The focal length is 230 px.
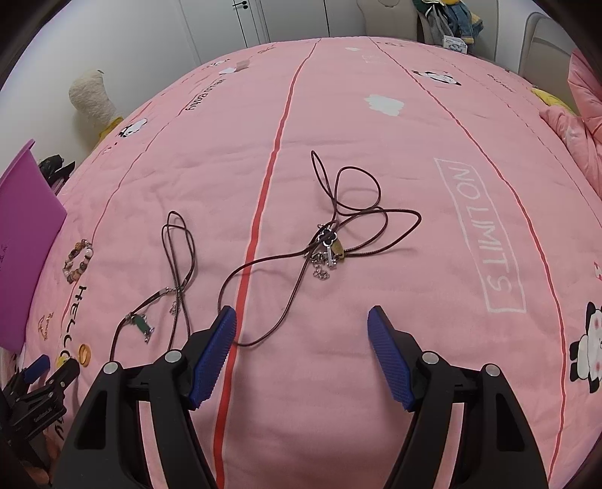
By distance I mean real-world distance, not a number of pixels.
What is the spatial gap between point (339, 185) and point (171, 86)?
92.1cm

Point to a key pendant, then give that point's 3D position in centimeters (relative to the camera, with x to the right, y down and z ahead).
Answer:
(329,246), at (1.7, -0.6, 14.7)

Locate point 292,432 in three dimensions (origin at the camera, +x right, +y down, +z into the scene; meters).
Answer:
(-0.005, 0.092, 0.096)

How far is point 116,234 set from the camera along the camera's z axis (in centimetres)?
19.9

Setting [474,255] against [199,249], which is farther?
[199,249]

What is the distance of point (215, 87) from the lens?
424 mm

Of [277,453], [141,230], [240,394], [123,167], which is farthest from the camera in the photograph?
[123,167]

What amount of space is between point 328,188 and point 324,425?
16.6 centimetres

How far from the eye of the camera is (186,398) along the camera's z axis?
0.181ft

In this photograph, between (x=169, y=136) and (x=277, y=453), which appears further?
(x=169, y=136)

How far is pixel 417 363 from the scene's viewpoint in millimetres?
71

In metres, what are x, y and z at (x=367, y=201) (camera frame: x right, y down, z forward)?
(0.049, -0.042, 0.167)

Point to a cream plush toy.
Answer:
[92, 98]

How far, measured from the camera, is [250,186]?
0.196m

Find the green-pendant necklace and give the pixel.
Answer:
(140, 325)

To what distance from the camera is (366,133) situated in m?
0.219

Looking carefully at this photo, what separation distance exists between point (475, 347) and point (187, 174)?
0.990 feet

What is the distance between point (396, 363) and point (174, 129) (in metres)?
0.441

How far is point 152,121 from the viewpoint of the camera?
1.257 feet

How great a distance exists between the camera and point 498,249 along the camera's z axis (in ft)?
0.421
